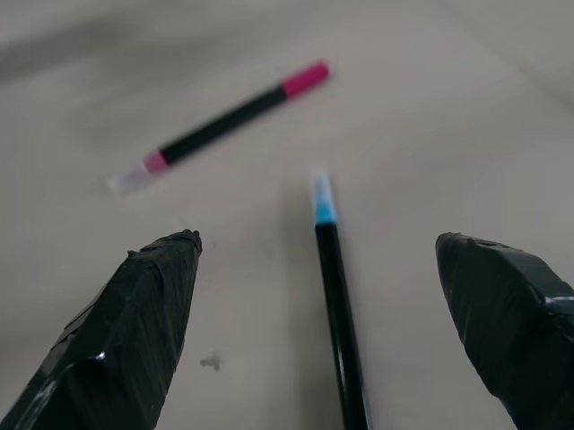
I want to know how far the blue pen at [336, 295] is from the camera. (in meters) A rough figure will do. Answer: 0.14 meters
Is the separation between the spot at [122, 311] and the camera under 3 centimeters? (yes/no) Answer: no
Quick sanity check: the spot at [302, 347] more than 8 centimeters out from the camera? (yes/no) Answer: yes
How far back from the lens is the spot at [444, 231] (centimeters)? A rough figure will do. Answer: 14 centimeters
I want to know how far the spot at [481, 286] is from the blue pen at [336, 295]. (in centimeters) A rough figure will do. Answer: 7 centimeters
